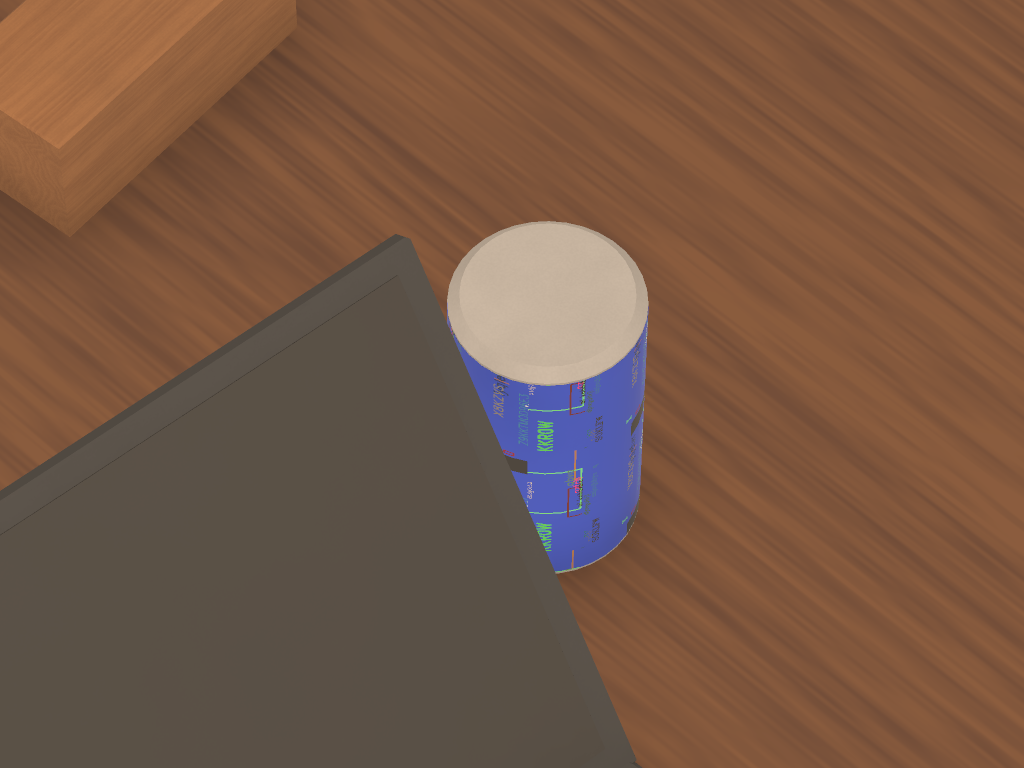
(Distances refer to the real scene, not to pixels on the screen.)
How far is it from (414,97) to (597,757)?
0.990 feet

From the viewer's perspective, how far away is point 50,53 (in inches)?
64.88

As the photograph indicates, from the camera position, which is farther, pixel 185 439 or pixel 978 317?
pixel 978 317

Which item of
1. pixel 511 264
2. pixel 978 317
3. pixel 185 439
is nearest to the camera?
pixel 185 439

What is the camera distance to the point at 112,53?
164.8 cm

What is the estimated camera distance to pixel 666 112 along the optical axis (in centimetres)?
170.2

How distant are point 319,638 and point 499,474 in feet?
0.264

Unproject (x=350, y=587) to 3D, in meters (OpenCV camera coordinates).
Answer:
(-0.051, 0.064, 1.456)

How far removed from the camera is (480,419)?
57.88 inches

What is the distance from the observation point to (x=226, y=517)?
1.427 meters

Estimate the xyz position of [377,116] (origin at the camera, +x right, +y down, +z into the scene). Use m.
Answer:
(-0.050, -0.099, 1.700)

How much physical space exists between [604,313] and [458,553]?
0.094 m

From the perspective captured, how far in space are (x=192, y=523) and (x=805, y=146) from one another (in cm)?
36.6

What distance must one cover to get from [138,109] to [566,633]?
0.922ft

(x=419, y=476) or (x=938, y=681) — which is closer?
(x=419, y=476)

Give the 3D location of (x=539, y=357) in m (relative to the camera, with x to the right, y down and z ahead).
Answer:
(0.009, -0.009, 1.488)

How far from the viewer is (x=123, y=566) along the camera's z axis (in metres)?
1.411

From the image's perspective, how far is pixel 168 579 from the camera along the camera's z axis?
1.420 m

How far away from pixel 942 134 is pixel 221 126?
10.48 inches

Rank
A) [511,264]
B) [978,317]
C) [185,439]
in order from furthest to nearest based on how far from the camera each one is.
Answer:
[978,317] → [511,264] → [185,439]

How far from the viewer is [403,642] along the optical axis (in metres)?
1.471

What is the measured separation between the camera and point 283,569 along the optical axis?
4.729ft
